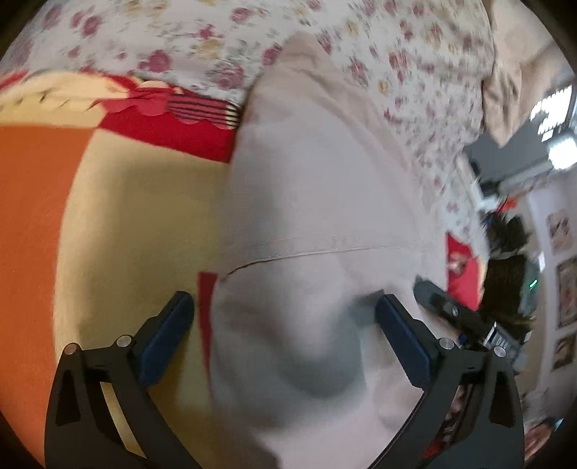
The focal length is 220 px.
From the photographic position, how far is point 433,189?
36.1 centimetres

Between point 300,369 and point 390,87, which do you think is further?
point 390,87

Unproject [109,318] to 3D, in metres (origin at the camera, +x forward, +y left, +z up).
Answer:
(0.081, 0.088, -0.040)

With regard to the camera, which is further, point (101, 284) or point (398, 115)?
point (398, 115)

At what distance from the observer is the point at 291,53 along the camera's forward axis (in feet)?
0.562

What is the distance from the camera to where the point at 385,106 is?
0.269m

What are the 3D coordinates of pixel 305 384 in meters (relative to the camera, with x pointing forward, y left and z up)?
(0.082, -0.009, -0.064)

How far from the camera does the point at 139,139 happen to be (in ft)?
0.404

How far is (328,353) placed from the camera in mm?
88

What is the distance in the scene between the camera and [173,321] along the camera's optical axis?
0.277 feet

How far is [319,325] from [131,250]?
10.3 centimetres

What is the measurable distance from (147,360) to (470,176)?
30.68 inches

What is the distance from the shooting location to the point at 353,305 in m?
0.103

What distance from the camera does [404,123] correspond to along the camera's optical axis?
11.88 inches

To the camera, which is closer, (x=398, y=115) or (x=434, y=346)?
(x=434, y=346)

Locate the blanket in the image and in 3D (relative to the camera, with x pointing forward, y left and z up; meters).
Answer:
(119, 202), at (0.103, 0.097, 0.021)

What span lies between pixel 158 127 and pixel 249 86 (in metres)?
0.105

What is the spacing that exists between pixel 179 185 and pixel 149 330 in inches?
3.58
